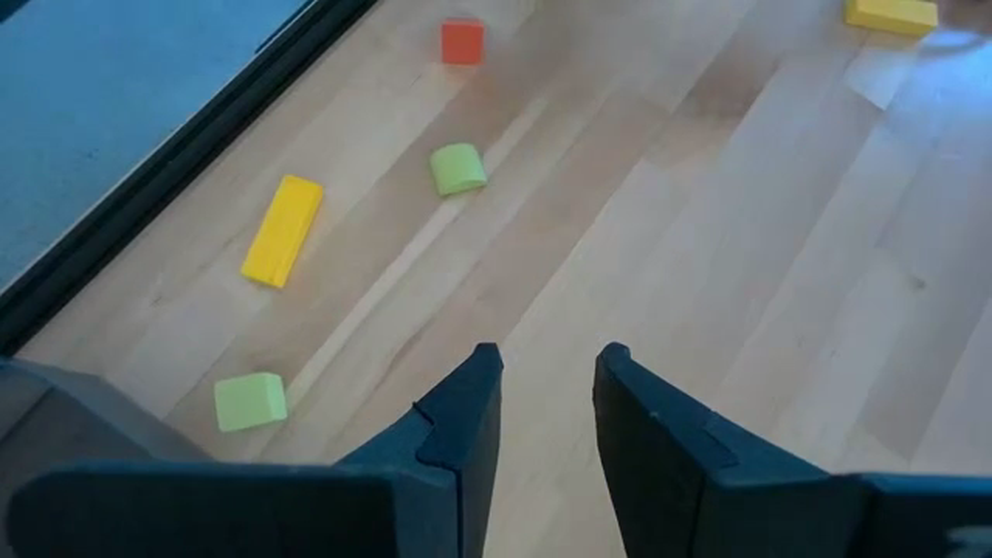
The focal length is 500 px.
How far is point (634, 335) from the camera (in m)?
0.35
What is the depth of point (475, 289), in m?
0.35
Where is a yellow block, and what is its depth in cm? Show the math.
Location: (273, 250)
Edge pixels: (260, 281), (305, 180)
Span in pixels = √((305 - 260)² + (281 - 180)²) = 111 px
Physical span ≈ 7.5 cm
Distance = focal length × physical span / span in pixels = 500 × 7.5 / 111 = 33.8 cm
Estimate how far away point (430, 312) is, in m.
0.34
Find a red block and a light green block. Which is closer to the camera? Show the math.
Red block: at (462, 31), depth ≈ 37.3 cm
Light green block: at (250, 396), depth ≈ 29.4 cm
Compare the depths: 29.4 < 37.3
Answer: light green block
